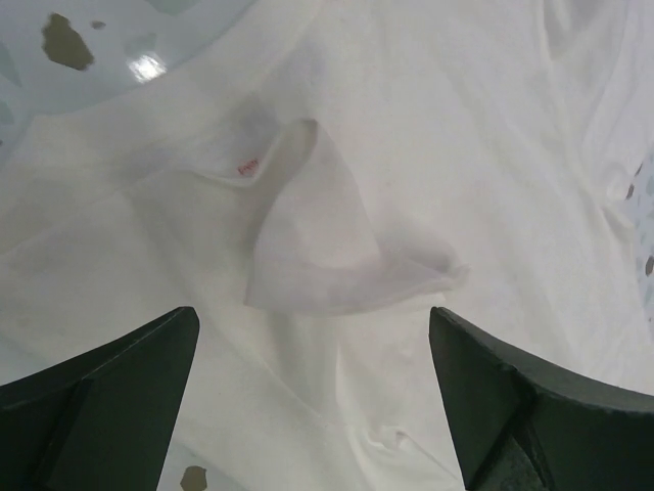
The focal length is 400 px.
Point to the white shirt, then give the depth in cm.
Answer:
(337, 247), 25.2 cm

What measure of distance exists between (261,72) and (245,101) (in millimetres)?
18

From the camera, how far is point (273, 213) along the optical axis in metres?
0.23

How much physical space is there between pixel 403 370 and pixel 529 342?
0.14m

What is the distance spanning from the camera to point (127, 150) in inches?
7.58

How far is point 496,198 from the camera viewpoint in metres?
0.30

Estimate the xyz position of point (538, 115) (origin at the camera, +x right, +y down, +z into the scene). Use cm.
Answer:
(15.8, -10.3, 30.5)

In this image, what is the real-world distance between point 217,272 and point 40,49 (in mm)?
128

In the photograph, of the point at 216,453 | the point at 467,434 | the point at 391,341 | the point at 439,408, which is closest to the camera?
the point at 467,434

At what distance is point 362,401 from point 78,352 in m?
0.18

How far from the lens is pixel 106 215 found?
0.19 meters

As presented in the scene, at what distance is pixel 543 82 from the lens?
300 mm

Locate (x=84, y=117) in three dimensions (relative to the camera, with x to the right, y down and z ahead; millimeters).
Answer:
(-116, -61, 183)

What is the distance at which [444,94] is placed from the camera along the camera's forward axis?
0.26 meters

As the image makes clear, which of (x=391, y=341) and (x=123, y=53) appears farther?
(x=391, y=341)

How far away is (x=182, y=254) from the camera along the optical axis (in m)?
0.21

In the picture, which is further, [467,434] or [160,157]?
[160,157]

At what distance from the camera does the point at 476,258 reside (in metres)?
0.30
